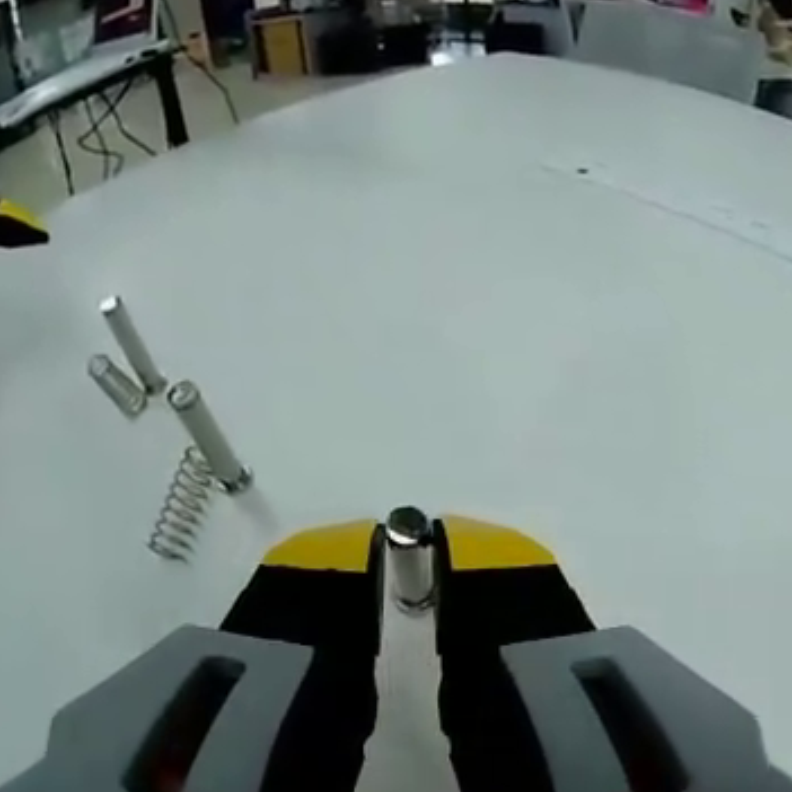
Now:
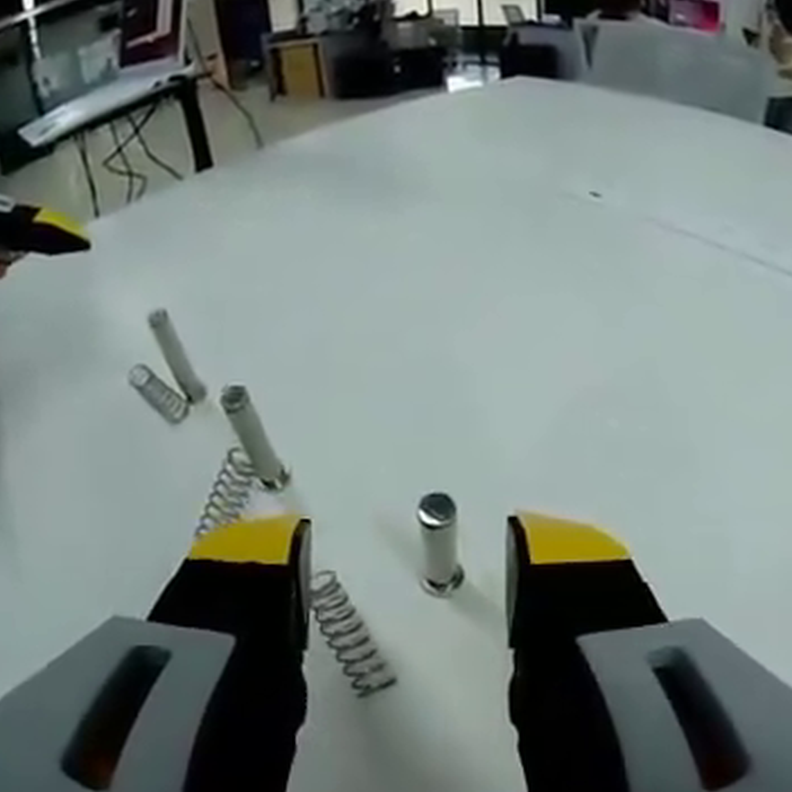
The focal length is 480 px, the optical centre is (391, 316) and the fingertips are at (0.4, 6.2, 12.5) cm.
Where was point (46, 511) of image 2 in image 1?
[6, 510]
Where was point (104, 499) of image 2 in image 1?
[62, 499]
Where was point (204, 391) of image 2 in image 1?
[163, 383]
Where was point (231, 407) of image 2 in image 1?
[180, 404]
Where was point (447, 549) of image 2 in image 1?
[417, 568]
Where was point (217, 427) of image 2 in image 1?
[176, 421]
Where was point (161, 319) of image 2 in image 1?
[117, 311]
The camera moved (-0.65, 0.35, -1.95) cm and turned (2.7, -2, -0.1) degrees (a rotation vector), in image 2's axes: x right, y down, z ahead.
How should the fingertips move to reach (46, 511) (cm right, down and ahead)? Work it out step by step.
Match in image 1: (6, 510)
Lens distortion: too large to triangulate
Depth ≈ 19.4 cm
Right of the camera ≈ -18.7 cm
Down from the camera ≈ 10.6 cm
Offset = (right, down, depth) − fingertips = (-18.7, 10.6, 19.4) − (0.4, 6.2, 12.5) = (-19.1, 4.4, 6.9) cm
Between the fingers? no
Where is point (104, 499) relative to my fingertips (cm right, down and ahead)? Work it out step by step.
Match in image 1: (62, 499)
Lens distortion: too large to triangulate
Depth ≈ 20.2 cm
Right of the camera ≈ -14.7 cm
Down from the camera ≈ 9.5 cm
Offset = (right, down, depth) − fingertips = (-14.7, 9.5, 20.2) − (0.4, 6.2, 12.5) = (-15.1, 3.3, 7.7) cm
Between the fingers? no
